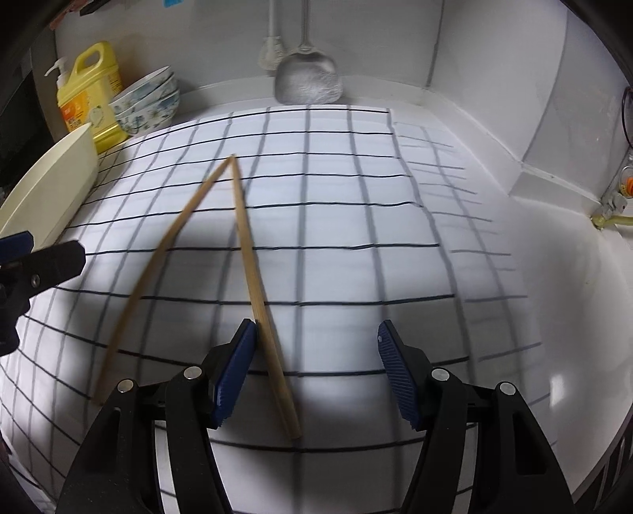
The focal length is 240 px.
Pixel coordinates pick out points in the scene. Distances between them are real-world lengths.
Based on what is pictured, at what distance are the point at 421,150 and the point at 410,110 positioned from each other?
0.179 m

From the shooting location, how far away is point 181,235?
6.29 inches

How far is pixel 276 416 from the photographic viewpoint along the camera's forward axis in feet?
0.327

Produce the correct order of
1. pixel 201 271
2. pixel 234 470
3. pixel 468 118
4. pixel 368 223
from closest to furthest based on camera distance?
1. pixel 234 470
2. pixel 201 271
3. pixel 368 223
4. pixel 468 118

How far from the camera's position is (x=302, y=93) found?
0.274m

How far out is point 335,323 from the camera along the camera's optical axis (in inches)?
5.01

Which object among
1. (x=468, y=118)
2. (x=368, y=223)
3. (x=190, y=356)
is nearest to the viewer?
(x=190, y=356)

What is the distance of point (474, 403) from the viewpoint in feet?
0.198

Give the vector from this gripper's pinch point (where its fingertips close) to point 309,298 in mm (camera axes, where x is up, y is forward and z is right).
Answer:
(21, 6, -6)

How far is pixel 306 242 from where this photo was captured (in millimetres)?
157

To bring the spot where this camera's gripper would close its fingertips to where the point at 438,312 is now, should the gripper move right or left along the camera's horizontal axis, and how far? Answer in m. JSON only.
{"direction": "right", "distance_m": 0.070}

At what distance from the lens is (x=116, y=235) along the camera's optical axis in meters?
0.162

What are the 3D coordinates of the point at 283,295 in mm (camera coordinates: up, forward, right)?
(-15, 136, -20)

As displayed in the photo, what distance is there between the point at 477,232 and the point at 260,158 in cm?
20.8

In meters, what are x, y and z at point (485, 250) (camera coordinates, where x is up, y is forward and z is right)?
(0.015, 0.158, 0.131)

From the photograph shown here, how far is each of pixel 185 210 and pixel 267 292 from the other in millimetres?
107

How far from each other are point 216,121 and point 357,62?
0.862ft

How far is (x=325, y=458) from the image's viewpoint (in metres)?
0.088

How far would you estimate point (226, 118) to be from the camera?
24.2 cm

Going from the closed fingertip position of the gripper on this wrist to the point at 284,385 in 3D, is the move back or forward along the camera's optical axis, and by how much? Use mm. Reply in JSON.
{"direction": "back", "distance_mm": 21}

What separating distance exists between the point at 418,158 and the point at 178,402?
10.68 inches

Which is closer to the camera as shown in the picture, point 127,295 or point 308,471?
point 308,471

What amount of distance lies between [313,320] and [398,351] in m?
0.052

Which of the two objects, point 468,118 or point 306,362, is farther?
point 468,118

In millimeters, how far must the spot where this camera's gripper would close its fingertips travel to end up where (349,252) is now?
56

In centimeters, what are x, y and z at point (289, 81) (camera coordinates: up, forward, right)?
(25.6, 25.7, -3.8)

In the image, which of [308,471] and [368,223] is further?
[368,223]
